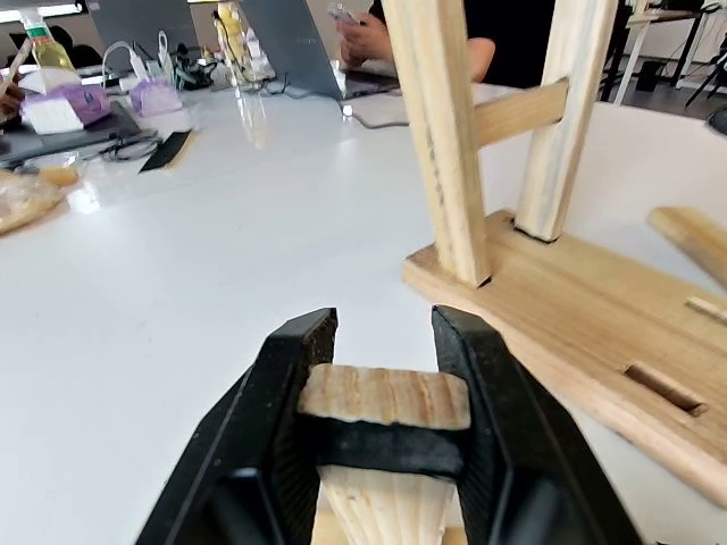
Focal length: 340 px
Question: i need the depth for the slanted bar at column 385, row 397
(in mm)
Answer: 64 mm

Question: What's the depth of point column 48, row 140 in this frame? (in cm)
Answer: 62.2 cm

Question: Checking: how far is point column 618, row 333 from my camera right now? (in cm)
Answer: 21.5 cm

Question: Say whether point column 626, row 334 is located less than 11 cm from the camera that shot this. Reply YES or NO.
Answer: NO

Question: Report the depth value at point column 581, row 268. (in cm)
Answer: 26.7 cm

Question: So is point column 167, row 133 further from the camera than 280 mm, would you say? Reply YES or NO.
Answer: YES

